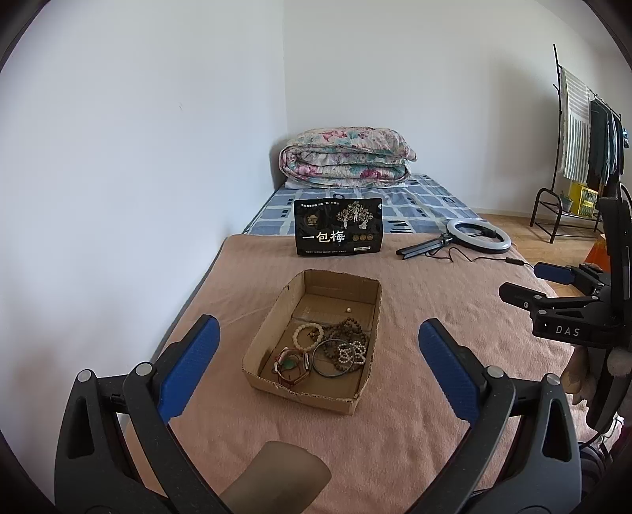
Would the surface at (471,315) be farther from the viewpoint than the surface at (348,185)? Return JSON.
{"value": false}
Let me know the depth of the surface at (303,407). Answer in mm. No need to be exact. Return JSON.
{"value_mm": 296}
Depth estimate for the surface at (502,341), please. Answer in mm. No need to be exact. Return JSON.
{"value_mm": 344}
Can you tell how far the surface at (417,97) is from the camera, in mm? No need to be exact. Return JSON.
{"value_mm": 1365}
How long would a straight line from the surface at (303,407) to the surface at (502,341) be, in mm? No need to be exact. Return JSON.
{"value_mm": 385}
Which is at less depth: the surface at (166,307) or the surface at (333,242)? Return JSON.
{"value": "surface at (166,307)"}
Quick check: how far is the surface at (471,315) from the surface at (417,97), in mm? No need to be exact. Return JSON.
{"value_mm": 1581}
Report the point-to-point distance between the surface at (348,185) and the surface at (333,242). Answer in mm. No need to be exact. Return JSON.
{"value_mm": 729}
